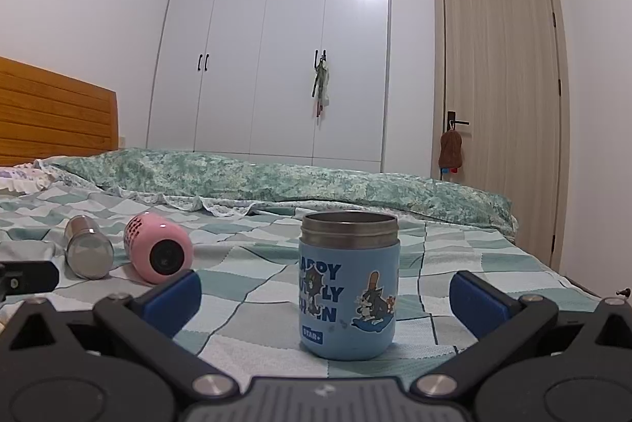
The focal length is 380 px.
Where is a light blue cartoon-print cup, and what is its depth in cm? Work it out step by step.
Location: (350, 251)
Edges: (299, 283), (397, 287)
Span in the image = √((397 - 299)² + (287 - 283)²) = 98 px
True span ≈ 7.5 cm
Distance from the camera = focal length · true span / span in the image = 380 · 7.5 / 98 = 29.1 cm
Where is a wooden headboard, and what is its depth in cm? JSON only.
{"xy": [37, 123], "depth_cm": 149.7}
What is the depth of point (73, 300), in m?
0.308
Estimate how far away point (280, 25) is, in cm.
244.7
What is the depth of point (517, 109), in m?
2.181
